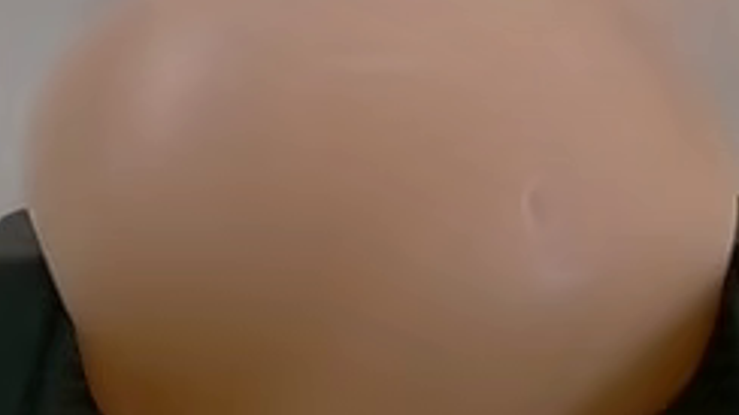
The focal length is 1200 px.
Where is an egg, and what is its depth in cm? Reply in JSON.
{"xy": [383, 216], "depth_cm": 7.0}
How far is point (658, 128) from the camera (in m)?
0.08
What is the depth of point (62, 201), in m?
0.08
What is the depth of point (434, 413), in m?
0.07
